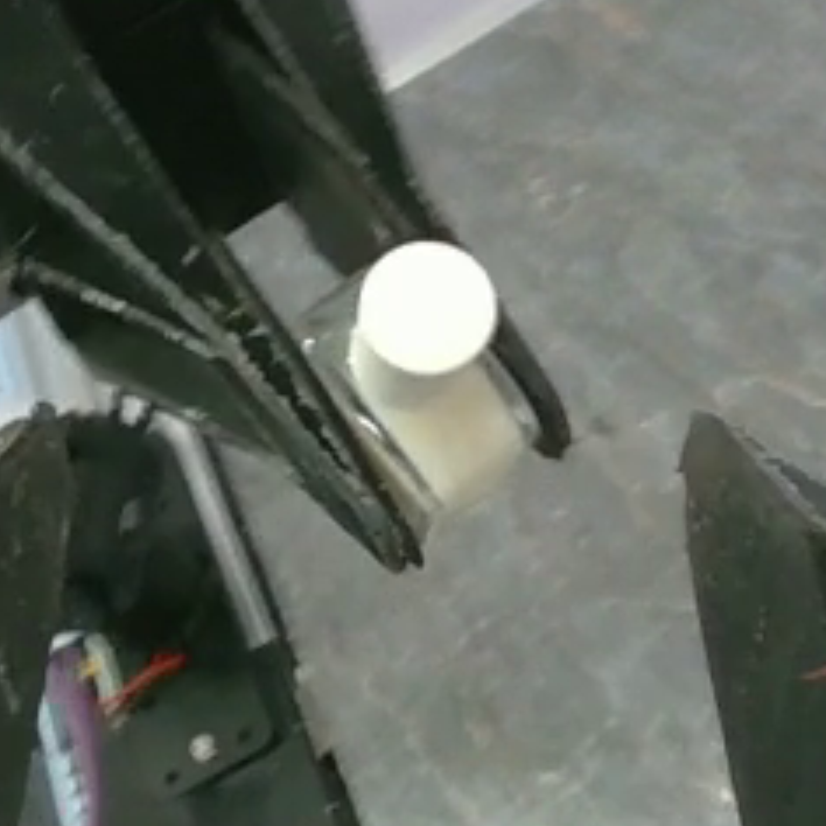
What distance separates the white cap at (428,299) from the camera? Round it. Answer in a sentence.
Relative to the camera, the white cap at (428,299) sits at a depth of 0.17 m.
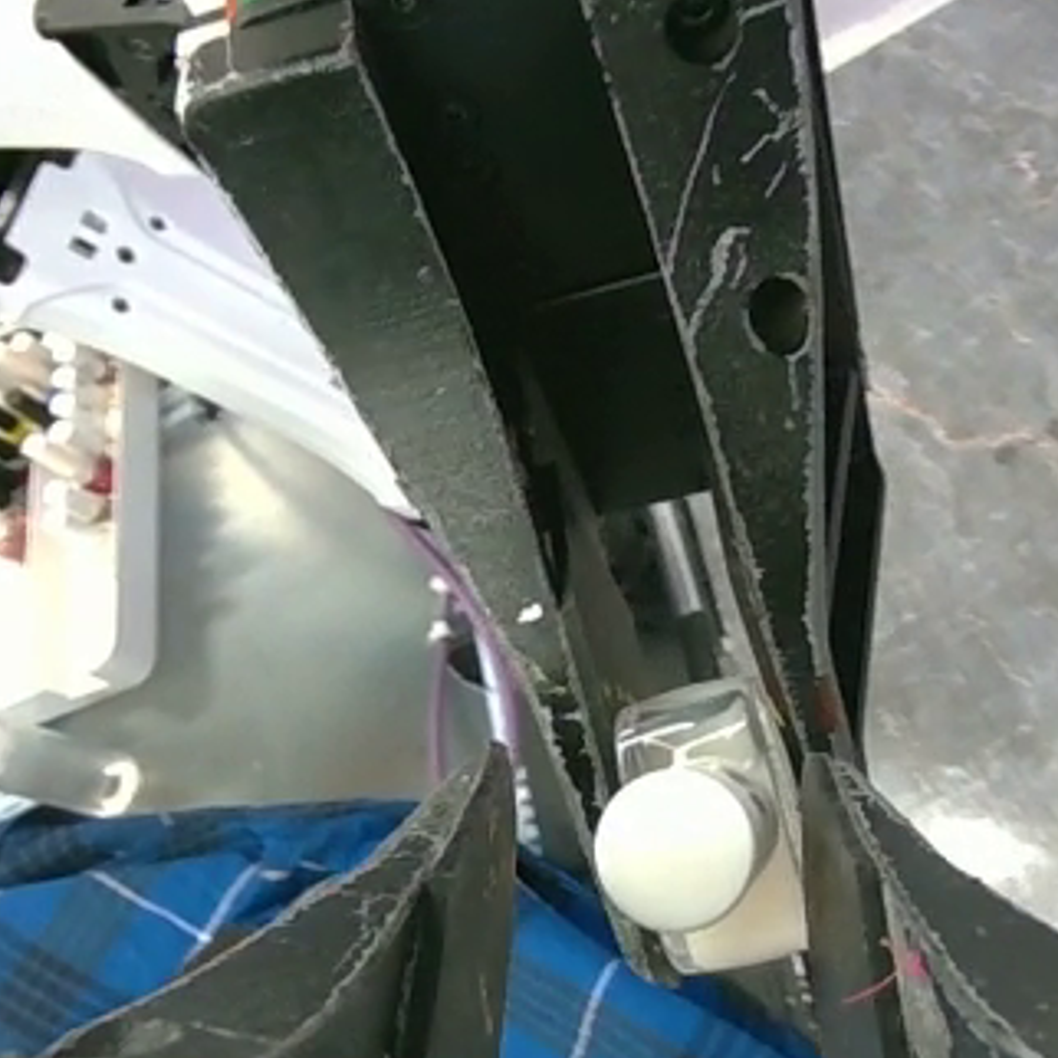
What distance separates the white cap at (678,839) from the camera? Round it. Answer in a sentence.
Relative to the camera, the white cap at (678,839) sits at a depth of 0.13 m.
